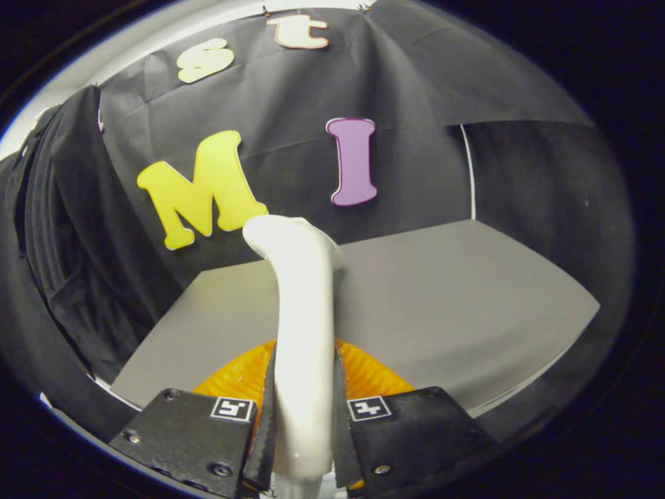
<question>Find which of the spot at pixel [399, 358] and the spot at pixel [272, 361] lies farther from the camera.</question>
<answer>The spot at pixel [399, 358]</answer>
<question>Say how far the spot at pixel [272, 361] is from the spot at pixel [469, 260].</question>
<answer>25.5 cm</answer>
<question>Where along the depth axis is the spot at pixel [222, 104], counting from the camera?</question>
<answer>45.3 cm</answer>
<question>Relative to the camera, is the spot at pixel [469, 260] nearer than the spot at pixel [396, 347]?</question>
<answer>No</answer>
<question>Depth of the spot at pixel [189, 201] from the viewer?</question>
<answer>56.3 cm</answer>
